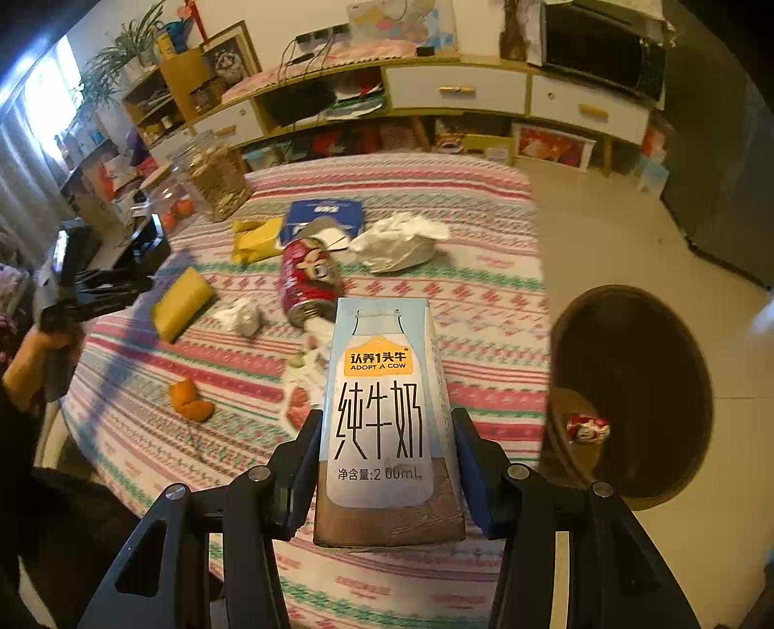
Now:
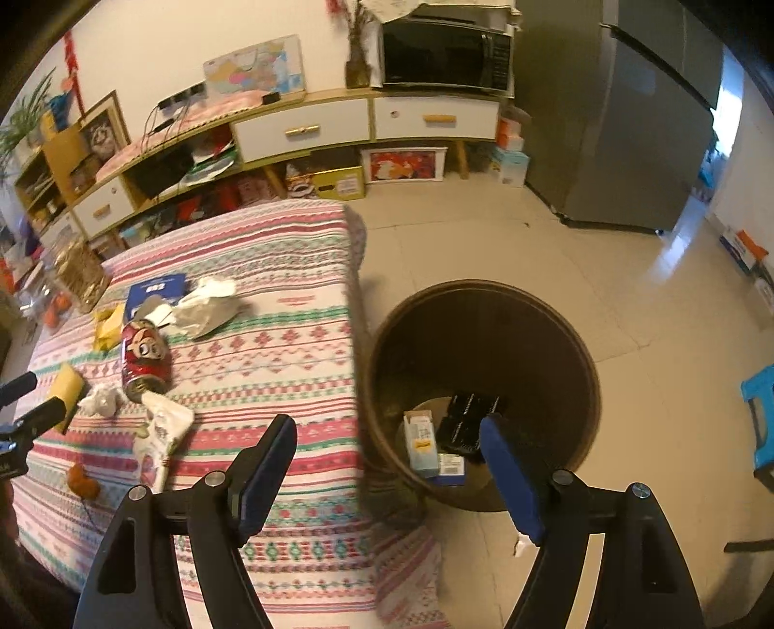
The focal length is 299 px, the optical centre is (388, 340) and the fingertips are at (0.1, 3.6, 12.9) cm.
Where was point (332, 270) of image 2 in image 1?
[527, 242]
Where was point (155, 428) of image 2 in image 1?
[317, 359]
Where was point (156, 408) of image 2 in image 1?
[325, 338]
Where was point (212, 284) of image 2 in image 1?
[420, 222]
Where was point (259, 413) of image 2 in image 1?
[457, 368]
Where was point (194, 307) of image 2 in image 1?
[394, 241]
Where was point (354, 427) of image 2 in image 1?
[546, 403]
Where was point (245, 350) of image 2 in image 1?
[442, 299]
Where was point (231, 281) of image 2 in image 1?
[444, 223]
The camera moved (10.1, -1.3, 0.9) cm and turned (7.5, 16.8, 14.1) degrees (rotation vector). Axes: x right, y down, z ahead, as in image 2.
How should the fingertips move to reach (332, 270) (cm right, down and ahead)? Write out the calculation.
Same point in image 1: (527, 242)
Lens distortion: too large to triangulate
Estimated depth ≈ 33.0 cm
Right of the camera ≈ -6.4 cm
Down from the camera ≈ -7.9 cm
From the fingertips = (right, down, depth) - fingertips = (-6.4, -7.9, 33.0) - (0.1, 3.6, 12.9) = (-6.5, -11.5, 20.1) cm
Between the fingers? no
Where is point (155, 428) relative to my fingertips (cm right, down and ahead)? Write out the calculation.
Same point in image 1: (317, 359)
Lens distortion: too large to triangulate
Estimated depth ≈ 20.5 cm
Right of the camera ≈ -21.6 cm
Down from the camera ≈ 8.2 cm
From the fingertips = (right, down, depth) - fingertips = (-21.6, 8.2, 20.5) - (0.1, 3.6, 12.9) = (-21.7, 4.6, 7.6) cm
Between the fingers? no
